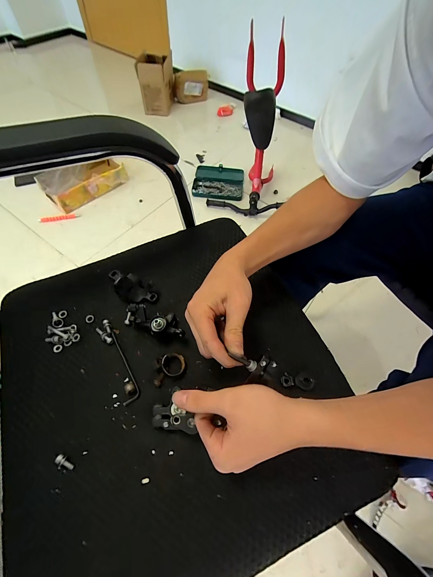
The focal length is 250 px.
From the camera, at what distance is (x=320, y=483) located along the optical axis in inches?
11.13

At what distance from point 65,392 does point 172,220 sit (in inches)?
33.88

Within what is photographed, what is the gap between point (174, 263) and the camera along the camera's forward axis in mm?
421

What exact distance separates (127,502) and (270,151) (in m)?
1.651

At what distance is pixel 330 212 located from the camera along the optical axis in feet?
1.146

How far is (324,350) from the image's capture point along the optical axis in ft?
1.178

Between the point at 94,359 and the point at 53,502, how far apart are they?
0.157 meters

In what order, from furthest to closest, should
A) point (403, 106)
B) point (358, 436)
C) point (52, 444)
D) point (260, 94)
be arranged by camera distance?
point (260, 94)
point (52, 444)
point (403, 106)
point (358, 436)

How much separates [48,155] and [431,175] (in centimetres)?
61.5

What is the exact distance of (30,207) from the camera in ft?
3.410

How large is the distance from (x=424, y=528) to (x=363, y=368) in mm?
400

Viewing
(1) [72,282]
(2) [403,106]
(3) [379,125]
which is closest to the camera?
(2) [403,106]

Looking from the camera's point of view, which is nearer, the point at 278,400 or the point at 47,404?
the point at 278,400

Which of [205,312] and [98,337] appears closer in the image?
[205,312]

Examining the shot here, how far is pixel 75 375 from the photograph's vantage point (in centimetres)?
34.1

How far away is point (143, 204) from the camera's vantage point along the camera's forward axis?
3.820 feet

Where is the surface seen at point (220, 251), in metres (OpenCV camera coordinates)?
(0.008, -0.068, 0.445)

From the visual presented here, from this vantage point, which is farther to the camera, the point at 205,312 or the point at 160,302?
the point at 160,302

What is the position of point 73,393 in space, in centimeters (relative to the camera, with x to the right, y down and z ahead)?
(-19.2, 14.1, 33.1)

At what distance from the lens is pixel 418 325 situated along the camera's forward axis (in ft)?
2.649

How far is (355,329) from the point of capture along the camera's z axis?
86.4 centimetres

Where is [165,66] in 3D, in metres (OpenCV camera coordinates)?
(-0.285, -1.228, 1.366)

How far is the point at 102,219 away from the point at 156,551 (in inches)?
43.03
